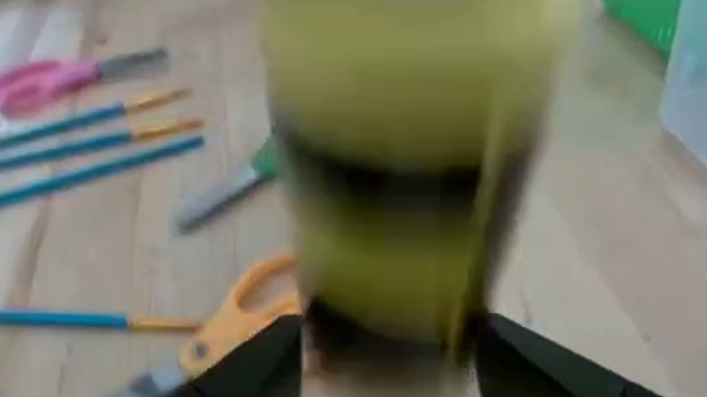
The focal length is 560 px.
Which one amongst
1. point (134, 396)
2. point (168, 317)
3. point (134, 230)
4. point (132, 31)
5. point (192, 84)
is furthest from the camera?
point (132, 31)

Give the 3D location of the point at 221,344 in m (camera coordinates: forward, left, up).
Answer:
(0.196, 0.048, -0.053)

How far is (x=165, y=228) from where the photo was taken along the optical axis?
25.3 centimetres

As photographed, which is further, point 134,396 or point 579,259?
point 579,259

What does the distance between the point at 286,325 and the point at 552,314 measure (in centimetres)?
13.5

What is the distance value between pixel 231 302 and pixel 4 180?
171 millimetres

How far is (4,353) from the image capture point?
21.0cm

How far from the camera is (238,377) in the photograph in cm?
7.4

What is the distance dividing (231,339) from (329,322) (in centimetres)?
11.1

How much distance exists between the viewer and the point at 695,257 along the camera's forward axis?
0.695ft

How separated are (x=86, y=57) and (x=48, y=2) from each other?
12.5 centimetres

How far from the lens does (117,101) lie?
1.104 feet

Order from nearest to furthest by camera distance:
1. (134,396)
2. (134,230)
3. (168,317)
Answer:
(134,396) → (168,317) → (134,230)

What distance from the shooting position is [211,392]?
69 millimetres

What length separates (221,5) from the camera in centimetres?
41.9

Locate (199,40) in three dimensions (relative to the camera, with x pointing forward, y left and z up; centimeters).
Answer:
(38.5, 10.6, 10.8)

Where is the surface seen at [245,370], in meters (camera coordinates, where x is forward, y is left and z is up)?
(0.076, 0.015, -0.024)

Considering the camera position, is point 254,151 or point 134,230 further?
point 254,151

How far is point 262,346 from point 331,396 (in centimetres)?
10.8

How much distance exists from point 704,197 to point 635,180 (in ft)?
0.087

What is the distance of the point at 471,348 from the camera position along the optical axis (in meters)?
0.105

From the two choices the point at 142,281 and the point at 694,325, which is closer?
the point at 694,325

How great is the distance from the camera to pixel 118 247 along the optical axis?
24.7 cm
